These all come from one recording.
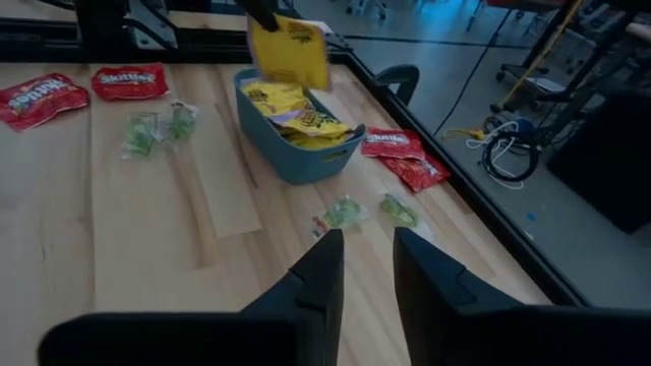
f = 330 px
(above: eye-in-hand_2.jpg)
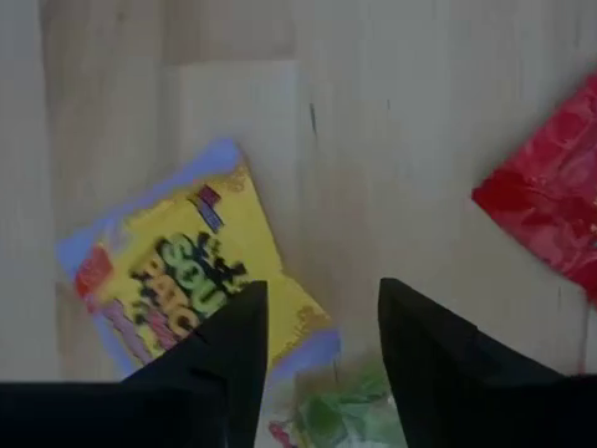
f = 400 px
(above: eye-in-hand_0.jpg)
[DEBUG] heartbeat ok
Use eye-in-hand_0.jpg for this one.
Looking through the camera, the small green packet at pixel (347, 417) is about 131 millimetres away.
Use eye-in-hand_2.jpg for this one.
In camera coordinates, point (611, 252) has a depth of 1750 millimetres.
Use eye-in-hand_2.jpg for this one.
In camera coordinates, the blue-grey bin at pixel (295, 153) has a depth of 318 millimetres.
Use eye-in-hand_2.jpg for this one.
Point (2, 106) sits 329 millimetres from the camera.
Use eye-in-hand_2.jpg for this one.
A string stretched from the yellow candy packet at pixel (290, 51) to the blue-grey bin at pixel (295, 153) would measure 91 millimetres.
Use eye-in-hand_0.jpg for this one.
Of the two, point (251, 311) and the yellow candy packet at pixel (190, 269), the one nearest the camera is point (251, 311).
